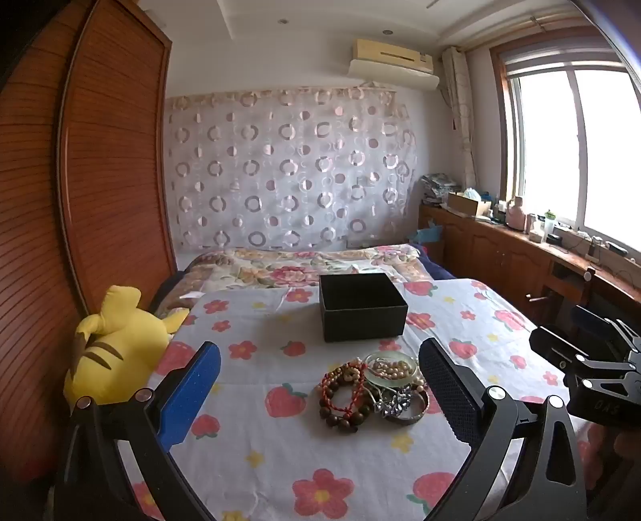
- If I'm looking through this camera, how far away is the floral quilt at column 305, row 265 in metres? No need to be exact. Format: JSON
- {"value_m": 1.39}
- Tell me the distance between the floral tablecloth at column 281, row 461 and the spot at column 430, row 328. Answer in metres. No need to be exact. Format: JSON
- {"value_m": 0.31}
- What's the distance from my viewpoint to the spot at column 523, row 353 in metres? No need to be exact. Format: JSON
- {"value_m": 0.29}
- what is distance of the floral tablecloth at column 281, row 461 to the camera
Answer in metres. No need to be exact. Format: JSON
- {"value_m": 0.19}
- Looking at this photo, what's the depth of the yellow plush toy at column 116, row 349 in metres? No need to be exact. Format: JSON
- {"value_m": 0.43}
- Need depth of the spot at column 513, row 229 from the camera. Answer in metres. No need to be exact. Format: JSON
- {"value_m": 1.37}
